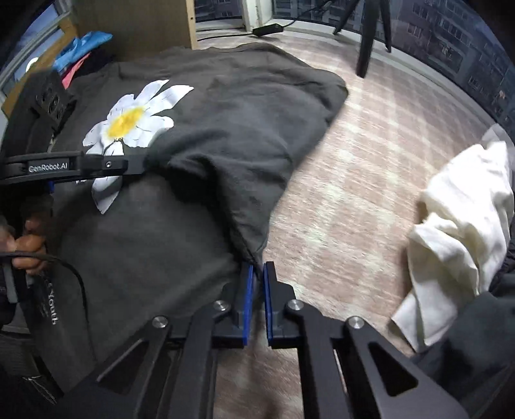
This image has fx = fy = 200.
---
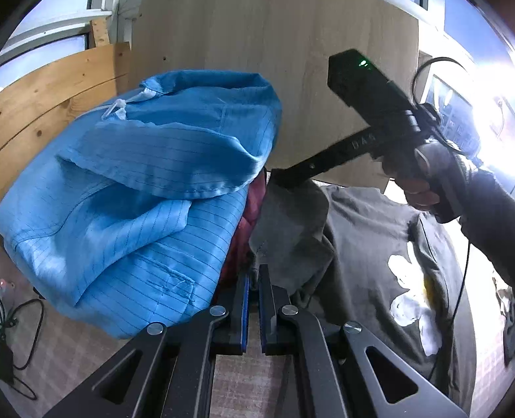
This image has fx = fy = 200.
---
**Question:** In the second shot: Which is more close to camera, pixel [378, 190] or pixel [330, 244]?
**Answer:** pixel [330, 244]

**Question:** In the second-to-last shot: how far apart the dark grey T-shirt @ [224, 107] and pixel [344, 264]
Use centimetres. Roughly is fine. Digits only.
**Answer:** 15

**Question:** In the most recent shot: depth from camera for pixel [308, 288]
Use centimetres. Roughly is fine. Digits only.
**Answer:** 19

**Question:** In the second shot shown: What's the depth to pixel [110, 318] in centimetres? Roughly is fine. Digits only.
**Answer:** 7

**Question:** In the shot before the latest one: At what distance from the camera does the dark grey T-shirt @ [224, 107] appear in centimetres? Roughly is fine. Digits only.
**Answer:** 15

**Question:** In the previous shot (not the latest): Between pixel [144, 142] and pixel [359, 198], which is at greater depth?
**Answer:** pixel [144, 142]

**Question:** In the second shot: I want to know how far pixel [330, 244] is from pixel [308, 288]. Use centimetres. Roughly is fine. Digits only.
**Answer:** 7

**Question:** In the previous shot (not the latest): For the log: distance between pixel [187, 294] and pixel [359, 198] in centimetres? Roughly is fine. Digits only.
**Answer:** 13

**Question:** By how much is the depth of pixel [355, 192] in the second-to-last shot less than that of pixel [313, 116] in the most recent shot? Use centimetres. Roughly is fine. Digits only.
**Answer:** 25

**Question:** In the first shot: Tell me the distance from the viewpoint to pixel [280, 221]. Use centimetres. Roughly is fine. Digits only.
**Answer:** 12

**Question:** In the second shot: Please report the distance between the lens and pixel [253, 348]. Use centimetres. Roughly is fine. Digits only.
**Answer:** 15

